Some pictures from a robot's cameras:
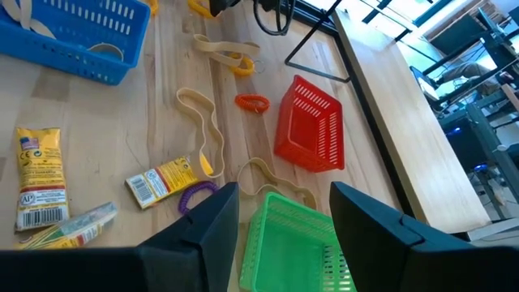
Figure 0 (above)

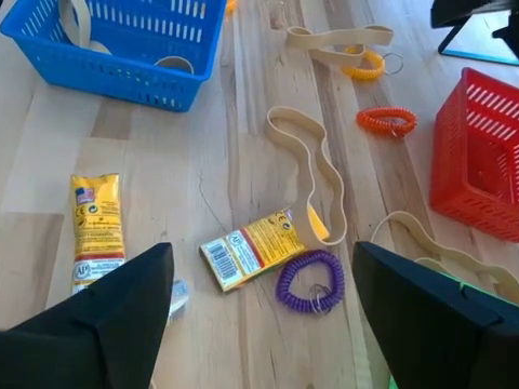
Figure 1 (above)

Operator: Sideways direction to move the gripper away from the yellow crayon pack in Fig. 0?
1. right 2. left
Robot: 1
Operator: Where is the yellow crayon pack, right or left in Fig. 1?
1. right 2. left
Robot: 2
